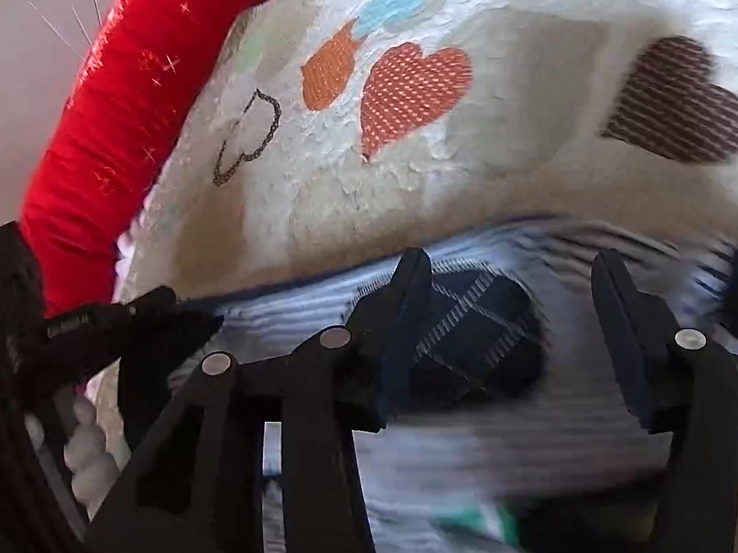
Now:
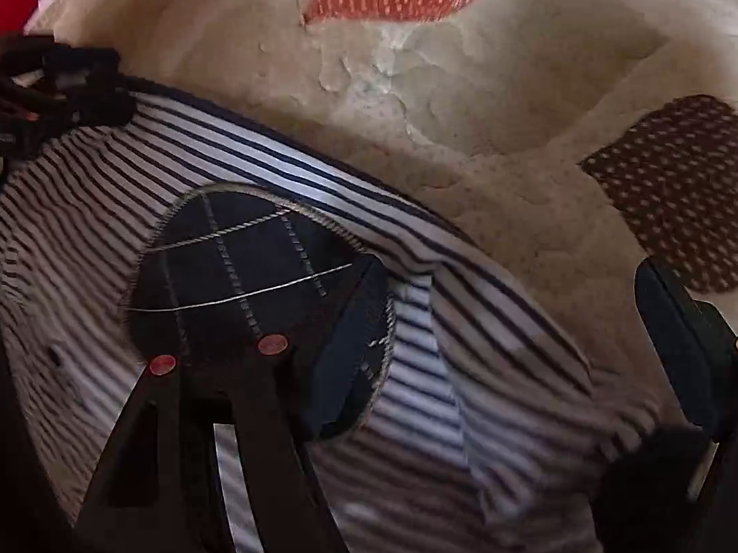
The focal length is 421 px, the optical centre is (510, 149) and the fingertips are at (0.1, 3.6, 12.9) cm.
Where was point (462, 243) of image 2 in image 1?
[555, 223]
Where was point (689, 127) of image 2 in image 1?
[659, 69]
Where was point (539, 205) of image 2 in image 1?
[590, 175]
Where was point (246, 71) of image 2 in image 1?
[345, 213]
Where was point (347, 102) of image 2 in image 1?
[430, 190]
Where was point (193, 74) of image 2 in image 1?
[303, 242]
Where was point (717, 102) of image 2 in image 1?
[668, 39]
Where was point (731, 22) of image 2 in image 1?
out of view
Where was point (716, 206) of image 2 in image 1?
[706, 105]
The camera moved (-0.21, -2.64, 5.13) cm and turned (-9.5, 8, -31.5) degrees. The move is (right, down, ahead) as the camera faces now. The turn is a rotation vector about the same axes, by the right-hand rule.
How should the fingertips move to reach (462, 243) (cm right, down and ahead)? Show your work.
Same point in image 1: (555, 223)
Lens distortion: small
Corrected for the turn = (555, 223) rotated by (9.5, -8, 31.5) degrees = (473, 152)
Parallax in y = 152 - 243 = -91 px
Pixels from centre = 152 - 149 = 3 px
Depth = (focal length * move down - pixels from centre * move ahead) / parallax = (421 * (-2.64) - 3 * 5.13) / (-91) = (-1111.44 - 15.39) / (-91) = -1126.83 / (-91) = 12.4 cm
Right of the camera ≈ -1.5 cm
Down from the camera ≈ 2.9 cm
Offset = (right, down, depth) - fingertips = (-1.5, 2.9, 12.4) - (0.1, 3.6, 12.9) = (-1.6, -0.7, -0.5) cm
Is that point where the fingertips would close? yes
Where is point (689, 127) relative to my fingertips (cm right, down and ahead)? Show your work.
Same point in image 1: (659, 69)
Lens distortion: small
Corrected for the turn = (659, 69) rotated by (9.5, -8, 31.5) degrees = (639, 77)
Parallax in x = 639 - 689 = -50 px
Pixels from centre = 639 - 510 = 129 px
Depth = (focal length * move right - pixels from centre * move ahead) / parallax = (421 * (-0.21) - 129 * 5.13) / (-50) = (-88.41 - 661.77) / (-50) = -750.18 / (-50) = 15.0 cm
Right of the camera ≈ 6.8 cm
Down from the camera ≈ -0.8 cm
Offset = (right, down, depth) - fingertips = (6.8, -0.8, 15.0) - (0.1, 3.6, 12.9) = (6.7, -4.4, 2.1) cm
Is that point where the fingertips would close? no
